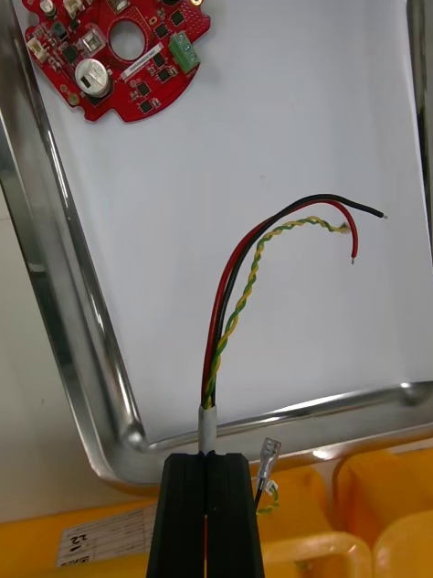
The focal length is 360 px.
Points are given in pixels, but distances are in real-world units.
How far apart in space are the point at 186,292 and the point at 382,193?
13.7cm

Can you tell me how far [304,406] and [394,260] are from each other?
0.382ft

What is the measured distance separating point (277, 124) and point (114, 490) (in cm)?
27.3

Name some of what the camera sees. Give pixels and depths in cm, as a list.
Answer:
- metal tray (73, 307): 20.9 cm
- round red circuit board (115, 47): 18.9 cm

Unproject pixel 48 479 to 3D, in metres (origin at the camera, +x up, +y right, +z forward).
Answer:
(-0.138, -0.121, 0.255)

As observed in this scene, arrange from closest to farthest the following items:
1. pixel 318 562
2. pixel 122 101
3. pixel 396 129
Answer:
pixel 122 101 < pixel 396 129 < pixel 318 562

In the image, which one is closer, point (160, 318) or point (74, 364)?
point (74, 364)

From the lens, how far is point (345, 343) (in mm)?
248

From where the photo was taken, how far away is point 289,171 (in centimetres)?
21.7

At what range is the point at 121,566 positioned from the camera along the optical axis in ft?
0.66

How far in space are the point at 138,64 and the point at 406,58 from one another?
0.15 meters

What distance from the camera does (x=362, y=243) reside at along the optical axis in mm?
232

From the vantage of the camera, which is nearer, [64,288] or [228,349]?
[64,288]

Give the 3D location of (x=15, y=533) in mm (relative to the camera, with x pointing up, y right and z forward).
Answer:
(-173, -142, 248)

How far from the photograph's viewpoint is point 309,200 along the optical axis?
22.2cm

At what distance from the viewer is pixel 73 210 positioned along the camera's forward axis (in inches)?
8.27

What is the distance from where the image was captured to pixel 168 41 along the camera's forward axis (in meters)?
0.19

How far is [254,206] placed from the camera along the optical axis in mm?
220
